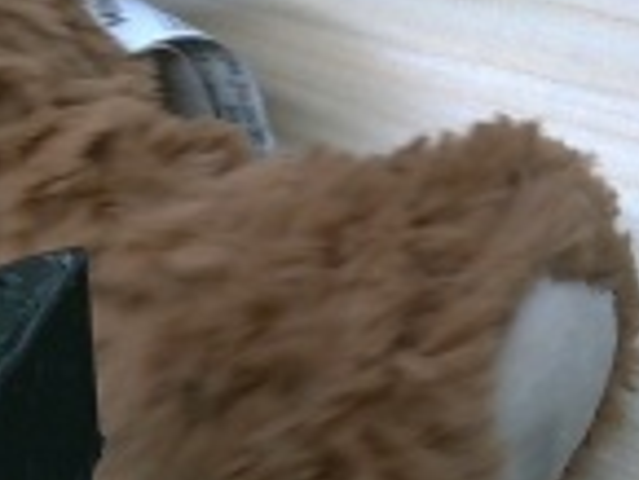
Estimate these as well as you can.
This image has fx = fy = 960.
The estimated depth of the spot at pixel column 566, row 279 from the camera is 5.5 in.
Given the spot at pixel column 425, row 11 and the spot at pixel column 116, row 284, the farther one from the lens is the spot at pixel column 425, row 11.
The camera sees the spot at pixel column 301, row 464 at a depth of 5.1 in.
The camera sees the spot at pixel column 178, row 292 at a depth of 5.3 in.
The spot at pixel column 315, row 257 sits 5.3 in from the camera.
In camera coordinates, the spot at pixel column 557, row 253 has a depth of 5.4 in.
